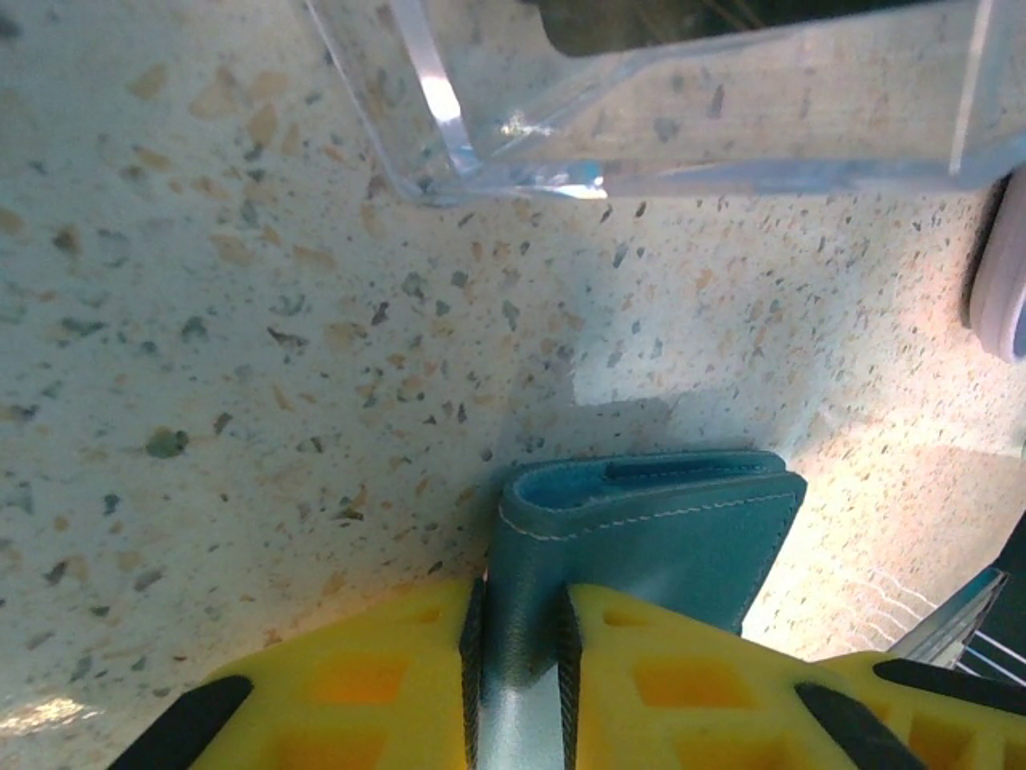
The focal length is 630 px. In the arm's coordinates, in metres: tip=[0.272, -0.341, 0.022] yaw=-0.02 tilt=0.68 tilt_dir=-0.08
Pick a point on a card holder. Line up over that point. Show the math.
Card holder: at (658, 531)
Spot straight below the gripper: (521, 613)
Error right in the image ≈ 0.021 m
Error up in the image ≈ 0.009 m
Image right, in the arm's axes = (cos(yaw), sin(yaw)) = (cos(-0.02), sin(-0.02)) = (1.000, -0.020)
Image up, in the arm's axes = (-sin(yaw), cos(yaw)) = (0.020, 1.000)
Move = error right × image right + error up × image up = 0.021 × (1.000, -0.020) + 0.009 × (0.020, 1.000) = (0.021, 0.009) m
Target = tip + move = (0.272, -0.341) + (0.021, 0.009) = (0.293, -0.332) m
Distance to move = √(0.021² + 0.009²) = 0.023 m
Lined up to begin with (within 0.02 m)? 0.023 ≥ 0.02, so no
